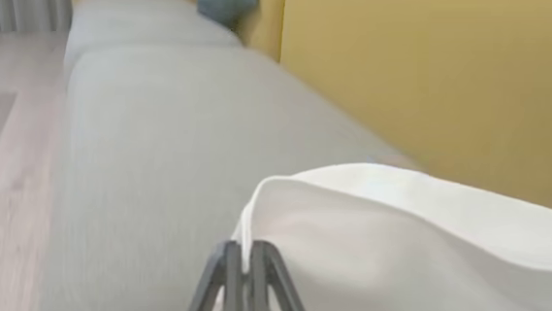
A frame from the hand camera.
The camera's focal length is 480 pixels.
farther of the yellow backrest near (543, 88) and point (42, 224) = point (42, 224)
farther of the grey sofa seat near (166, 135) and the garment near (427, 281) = grey sofa seat
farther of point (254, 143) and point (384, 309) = point (254, 143)
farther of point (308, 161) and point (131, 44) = point (131, 44)
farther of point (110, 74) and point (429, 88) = point (110, 74)
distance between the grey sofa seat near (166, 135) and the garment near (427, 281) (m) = 0.628
